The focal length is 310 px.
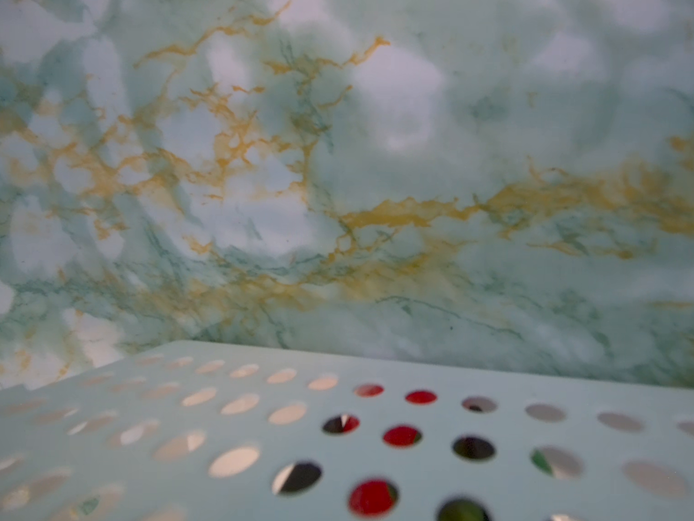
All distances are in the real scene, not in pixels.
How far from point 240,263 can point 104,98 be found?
3.67 inches

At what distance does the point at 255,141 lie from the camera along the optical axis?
0.12 metres

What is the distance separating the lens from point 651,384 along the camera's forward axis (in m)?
0.07

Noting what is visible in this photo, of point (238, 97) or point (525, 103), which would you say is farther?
point (238, 97)

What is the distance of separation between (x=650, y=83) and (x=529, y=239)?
0.151 feet

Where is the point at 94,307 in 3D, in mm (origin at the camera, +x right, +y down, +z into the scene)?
(-122, 21, 170)

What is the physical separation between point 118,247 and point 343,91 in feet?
0.41

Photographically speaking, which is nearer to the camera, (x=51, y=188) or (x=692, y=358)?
(x=692, y=358)

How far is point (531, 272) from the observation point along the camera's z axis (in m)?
0.08

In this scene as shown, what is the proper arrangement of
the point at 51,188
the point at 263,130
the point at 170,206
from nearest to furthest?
the point at 263,130, the point at 170,206, the point at 51,188

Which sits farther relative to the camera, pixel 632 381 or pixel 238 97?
pixel 238 97

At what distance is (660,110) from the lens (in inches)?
2.59

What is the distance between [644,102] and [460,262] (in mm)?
61

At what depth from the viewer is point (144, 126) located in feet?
0.46

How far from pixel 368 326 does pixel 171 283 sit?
0.09m

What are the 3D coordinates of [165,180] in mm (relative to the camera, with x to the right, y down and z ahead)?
(-74, -31, 138)

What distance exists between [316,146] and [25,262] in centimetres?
18.2

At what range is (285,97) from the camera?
4.31 inches

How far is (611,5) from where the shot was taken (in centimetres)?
6.7

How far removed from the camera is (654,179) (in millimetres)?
68

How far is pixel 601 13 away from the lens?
0.07 metres

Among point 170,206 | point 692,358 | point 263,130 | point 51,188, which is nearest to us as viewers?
point 692,358

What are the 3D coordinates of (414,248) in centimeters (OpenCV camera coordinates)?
(2.3, -0.4, 9.7)
